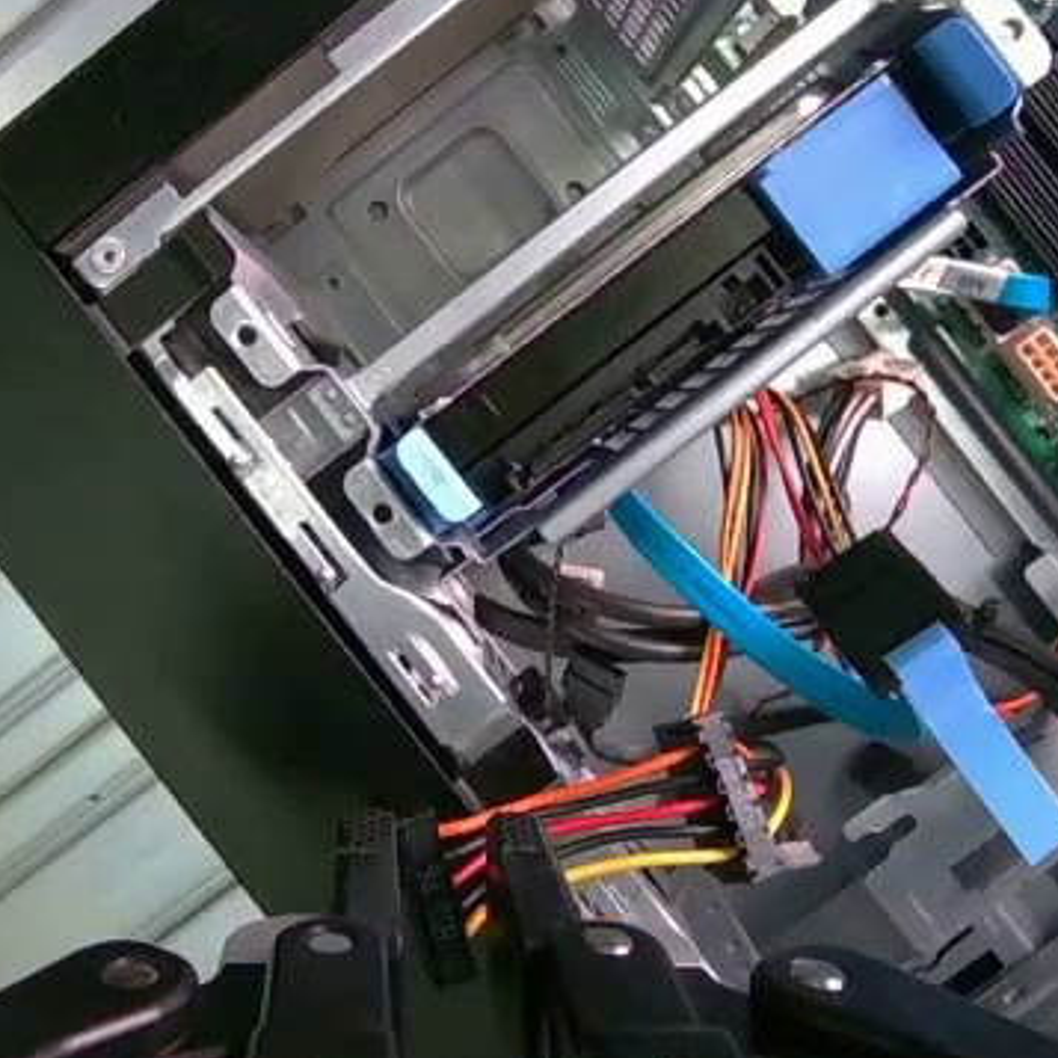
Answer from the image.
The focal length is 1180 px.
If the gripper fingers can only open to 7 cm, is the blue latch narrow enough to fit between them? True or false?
true

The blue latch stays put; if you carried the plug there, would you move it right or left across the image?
right

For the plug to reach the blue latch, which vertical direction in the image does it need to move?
up

